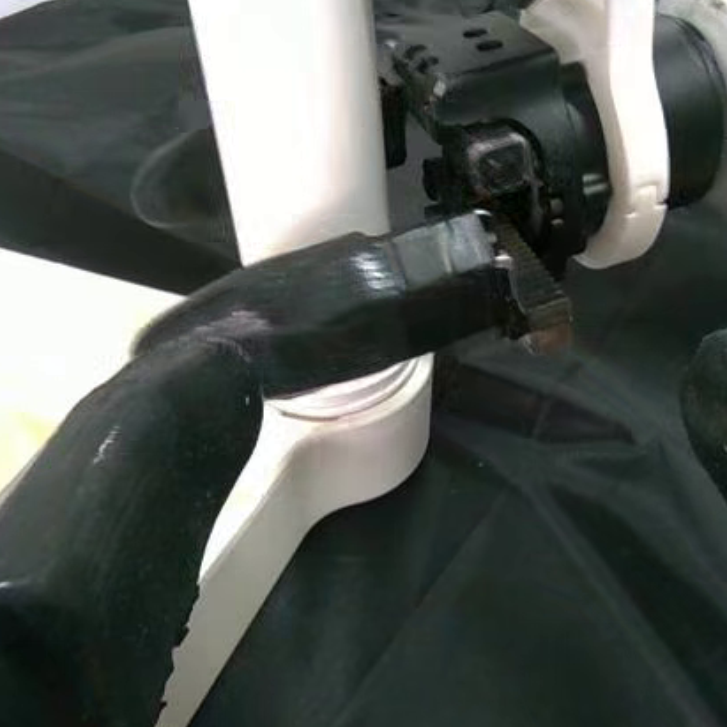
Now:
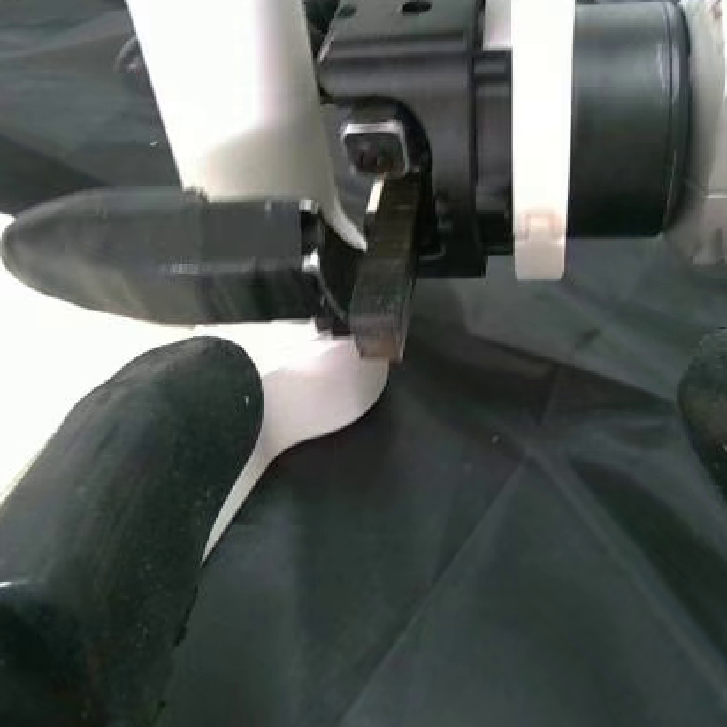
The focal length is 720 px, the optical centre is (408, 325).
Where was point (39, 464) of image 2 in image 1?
on the gripper
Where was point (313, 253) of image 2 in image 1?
moved
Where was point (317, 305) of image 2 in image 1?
moved
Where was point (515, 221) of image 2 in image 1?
moved
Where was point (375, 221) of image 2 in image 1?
moved
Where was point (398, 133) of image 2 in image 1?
moved
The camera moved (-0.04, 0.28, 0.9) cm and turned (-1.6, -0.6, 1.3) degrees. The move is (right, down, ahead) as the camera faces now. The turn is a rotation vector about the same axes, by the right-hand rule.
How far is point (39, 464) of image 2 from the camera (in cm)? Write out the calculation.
Match in image 1: it moves with the camera, so can't triangulate
Depth ≈ 6.8 cm
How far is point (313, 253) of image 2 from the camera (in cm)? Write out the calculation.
Match in image 1: it moved, so can't triangulate
Depth ≈ 11.3 cm
